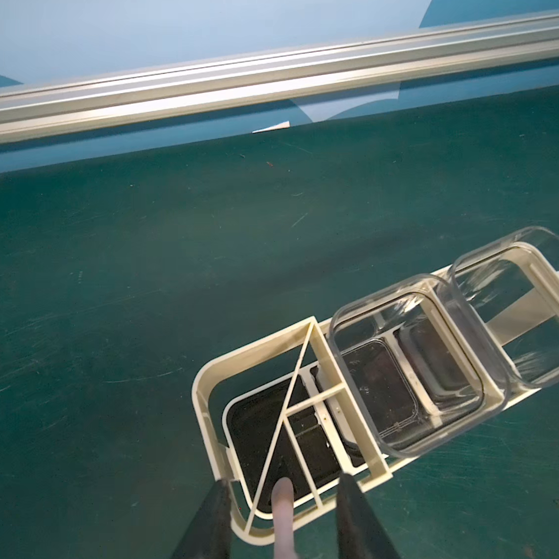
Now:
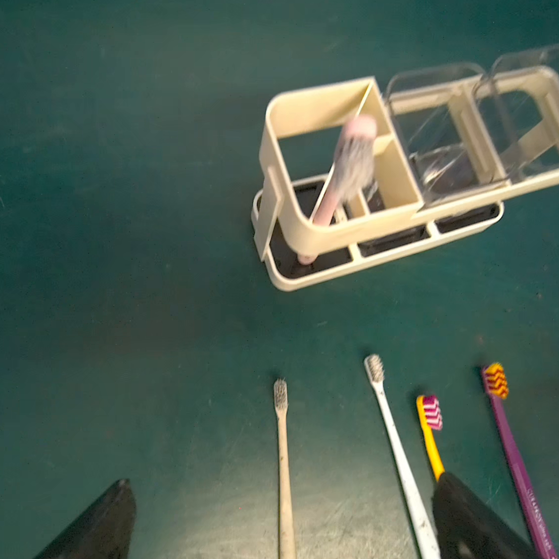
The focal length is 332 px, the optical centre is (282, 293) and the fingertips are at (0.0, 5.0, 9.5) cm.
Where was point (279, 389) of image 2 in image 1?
out of view
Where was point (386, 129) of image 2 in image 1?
[335, 377]
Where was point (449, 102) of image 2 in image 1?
[416, 299]
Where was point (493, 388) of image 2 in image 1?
out of view
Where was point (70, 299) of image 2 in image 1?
out of view
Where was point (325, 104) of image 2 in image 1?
[265, 348]
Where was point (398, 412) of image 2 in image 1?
out of view
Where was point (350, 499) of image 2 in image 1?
out of view
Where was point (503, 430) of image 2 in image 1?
out of view
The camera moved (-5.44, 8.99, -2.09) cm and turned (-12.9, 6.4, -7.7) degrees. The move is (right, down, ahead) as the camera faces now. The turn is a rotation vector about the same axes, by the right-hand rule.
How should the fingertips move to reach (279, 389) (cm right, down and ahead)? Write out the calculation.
In image 1: out of view, so can't triangulate
Depth ≈ 25.7 cm
Right of the camera ≈ -0.2 cm
Down from the camera ≈ 6.8 cm
From the fingertips = (right, down, depth) - fingertips = (-0.2, 6.8, 25.7) - (0.0, 5.0, 9.5) = (-0.2, 1.8, 16.2) cm
Would the fingertips close on that exact spot? no
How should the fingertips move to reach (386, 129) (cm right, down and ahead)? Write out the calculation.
In image 1: (335, 377)
Lens distortion: small, but non-square pixels can throw off triangulation
Depth ≈ 19.0 cm
Right of the camera ≈ 6.0 cm
Down from the camera ≈ -8.8 cm
From the fingertips = (right, down, depth) - fingertips = (6.0, -8.8, 19.0) - (0.0, 5.0, 9.5) = (6.0, -13.8, 9.5) cm
Would the fingertips close on that exact spot? no
